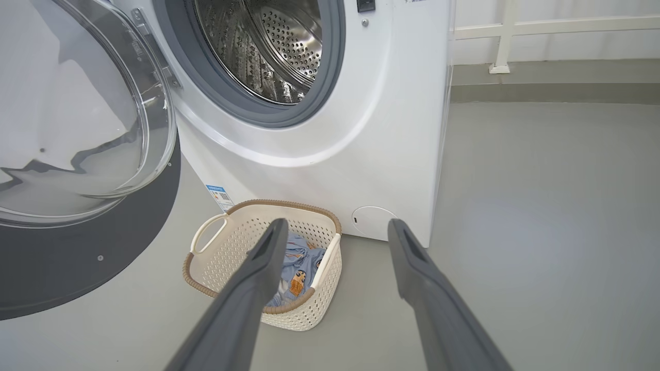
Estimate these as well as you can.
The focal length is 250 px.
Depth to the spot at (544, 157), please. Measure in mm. 652
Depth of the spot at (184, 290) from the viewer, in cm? 58.1
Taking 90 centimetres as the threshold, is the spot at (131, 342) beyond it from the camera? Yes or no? No
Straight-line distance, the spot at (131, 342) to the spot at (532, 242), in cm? 82.7
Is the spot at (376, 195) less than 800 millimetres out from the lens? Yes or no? Yes
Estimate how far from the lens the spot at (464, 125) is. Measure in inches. 32.9
